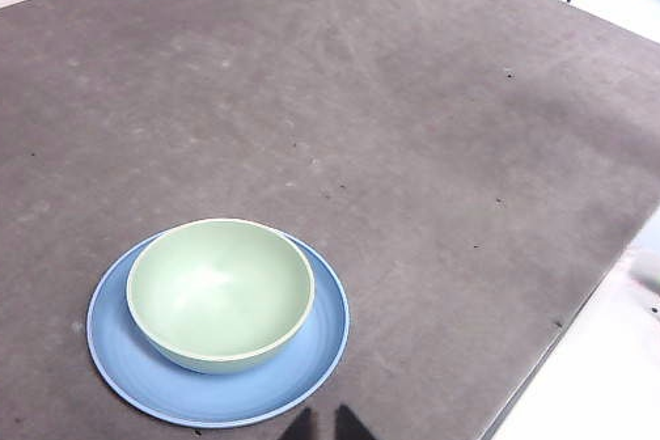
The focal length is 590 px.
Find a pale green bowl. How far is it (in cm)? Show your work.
Location: (221, 287)
Endpoints: (160, 351), (279, 232)
Size in the image = √((279 - 160)² + (351 - 232)²) = 168 px
Physical size ≈ 13.7 cm
Depth = focal length · physical size / size in the image = 590 · 13.7 / 168 = 48.1 cm
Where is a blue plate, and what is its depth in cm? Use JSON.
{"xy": [187, 398], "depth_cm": 43.9}
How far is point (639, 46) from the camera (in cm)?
90.7
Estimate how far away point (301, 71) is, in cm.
75.4
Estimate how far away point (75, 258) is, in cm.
51.8
